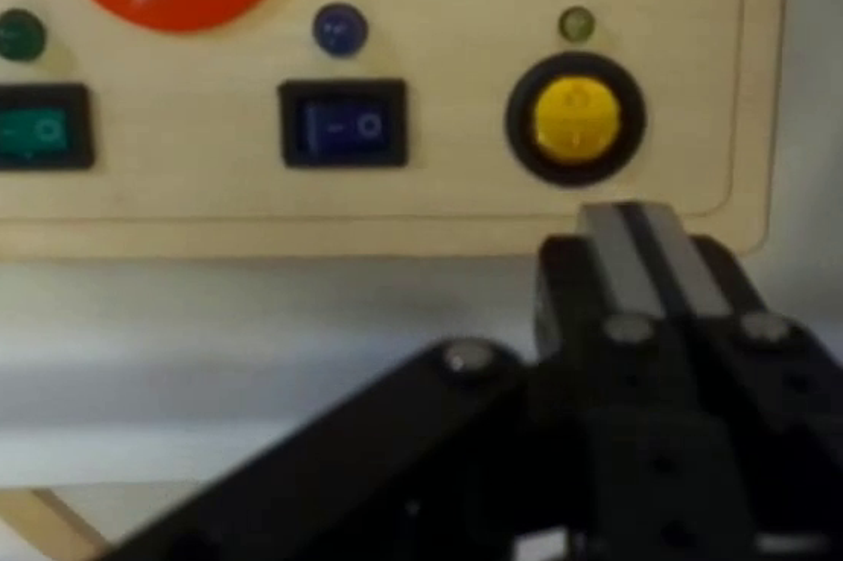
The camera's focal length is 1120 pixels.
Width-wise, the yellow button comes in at 1.4 centimeters.
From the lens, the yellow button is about 18.1 centimeters away.
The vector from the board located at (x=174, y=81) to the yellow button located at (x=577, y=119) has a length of 6.7 centimeters.
